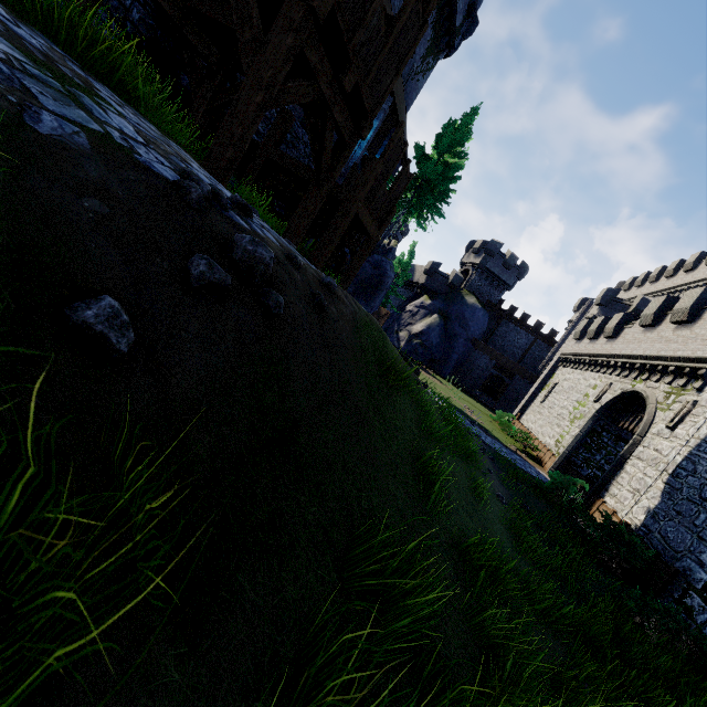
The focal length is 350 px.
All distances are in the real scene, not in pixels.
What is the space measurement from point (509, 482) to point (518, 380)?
30537mm

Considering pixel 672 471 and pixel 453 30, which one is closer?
pixel 672 471

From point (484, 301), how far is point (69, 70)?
47849 mm

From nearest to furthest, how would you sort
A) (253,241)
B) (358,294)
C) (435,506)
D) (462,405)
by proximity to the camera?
(253,241)
(435,506)
(358,294)
(462,405)

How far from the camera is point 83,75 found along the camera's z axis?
2.86 meters

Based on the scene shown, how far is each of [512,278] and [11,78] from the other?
49.7m

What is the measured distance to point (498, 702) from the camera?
2.87 meters

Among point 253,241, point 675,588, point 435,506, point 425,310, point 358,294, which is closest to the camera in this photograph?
point 253,241

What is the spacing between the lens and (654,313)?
787 inches

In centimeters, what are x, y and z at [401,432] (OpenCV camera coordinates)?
(60, 99, 444)

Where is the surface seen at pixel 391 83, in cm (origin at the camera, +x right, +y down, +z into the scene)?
(82, -579, 758)

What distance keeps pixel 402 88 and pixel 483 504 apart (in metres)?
28.4

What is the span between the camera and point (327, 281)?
12.2ft

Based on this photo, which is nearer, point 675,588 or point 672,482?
point 675,588

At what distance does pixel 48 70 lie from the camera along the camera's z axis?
7.25ft

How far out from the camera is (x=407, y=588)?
2.19 metres

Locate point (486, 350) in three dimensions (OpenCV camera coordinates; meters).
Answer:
(15.66, -0.32, 41.59)

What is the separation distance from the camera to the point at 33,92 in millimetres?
1796

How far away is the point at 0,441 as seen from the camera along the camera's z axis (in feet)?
3.16

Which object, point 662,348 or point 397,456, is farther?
point 662,348

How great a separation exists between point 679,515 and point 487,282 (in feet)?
122

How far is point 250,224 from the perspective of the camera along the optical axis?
3002mm

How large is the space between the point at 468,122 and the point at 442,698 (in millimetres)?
31679
